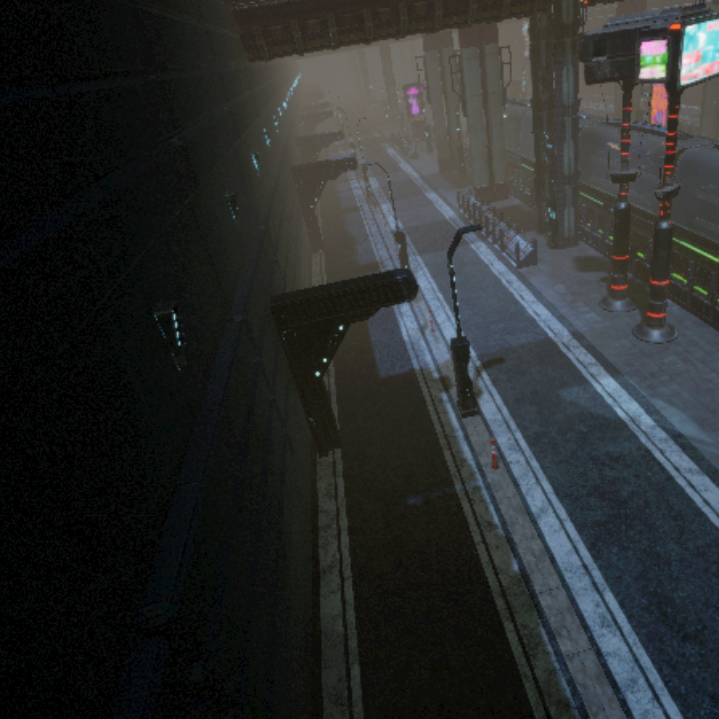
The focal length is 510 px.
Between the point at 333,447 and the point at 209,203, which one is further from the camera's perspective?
the point at 333,447

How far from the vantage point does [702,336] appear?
15865 mm

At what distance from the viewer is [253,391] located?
9.52 meters

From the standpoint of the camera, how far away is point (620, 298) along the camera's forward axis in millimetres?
18313

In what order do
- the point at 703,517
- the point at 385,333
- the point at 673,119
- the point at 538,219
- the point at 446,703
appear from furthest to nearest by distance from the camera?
the point at 538,219 → the point at 385,333 → the point at 673,119 → the point at 703,517 → the point at 446,703

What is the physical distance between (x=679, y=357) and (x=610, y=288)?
540 cm

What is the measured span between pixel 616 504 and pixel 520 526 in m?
2.31

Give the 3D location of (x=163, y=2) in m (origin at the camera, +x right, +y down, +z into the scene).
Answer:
(-3.41, -6.30, 9.20)

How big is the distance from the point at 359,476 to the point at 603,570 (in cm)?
642

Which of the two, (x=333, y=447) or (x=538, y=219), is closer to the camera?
(x=333, y=447)

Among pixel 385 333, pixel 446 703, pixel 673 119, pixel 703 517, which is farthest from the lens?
pixel 385 333

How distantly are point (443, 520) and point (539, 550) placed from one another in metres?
2.33

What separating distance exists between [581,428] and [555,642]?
19.6 feet

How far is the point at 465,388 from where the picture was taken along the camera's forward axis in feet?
48.1

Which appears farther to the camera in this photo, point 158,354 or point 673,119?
point 673,119

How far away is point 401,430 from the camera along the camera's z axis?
50.5ft

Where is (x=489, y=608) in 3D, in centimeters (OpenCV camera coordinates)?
(262, 492, 1024)

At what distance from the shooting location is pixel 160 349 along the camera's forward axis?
6.35m

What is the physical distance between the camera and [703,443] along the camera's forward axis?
12272mm

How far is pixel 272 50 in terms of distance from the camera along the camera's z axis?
62.4 ft

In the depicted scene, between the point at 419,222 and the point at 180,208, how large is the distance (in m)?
25.7

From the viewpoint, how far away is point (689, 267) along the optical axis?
17.8 metres

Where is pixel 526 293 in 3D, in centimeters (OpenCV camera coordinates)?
(712, -280, 2095)
